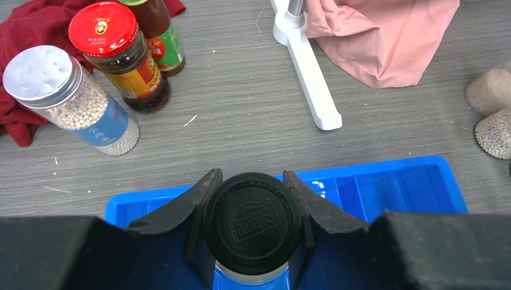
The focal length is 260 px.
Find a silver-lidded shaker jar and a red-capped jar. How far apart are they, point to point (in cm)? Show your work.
Silver-lidded shaker jar: at (48, 81), depth: about 21.8 cm
Red-capped jar: at (107, 37), depth: about 25.1 cm
Gap in the image plane: about 6.0 cm
Depth gap = 25.1 - 21.8 = 3.3 cm
Total distance = sqrt(gap in the image plane^2 + depth gap^2) = sqrt(6.0^2 + 3.3^2) = 6.8 cm
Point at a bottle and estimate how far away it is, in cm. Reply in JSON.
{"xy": [164, 32], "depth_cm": 32.2}
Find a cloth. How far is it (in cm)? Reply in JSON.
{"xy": [378, 36], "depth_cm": 34.1}
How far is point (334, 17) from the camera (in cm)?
33.5
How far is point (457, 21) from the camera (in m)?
0.440
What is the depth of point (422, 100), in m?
0.388
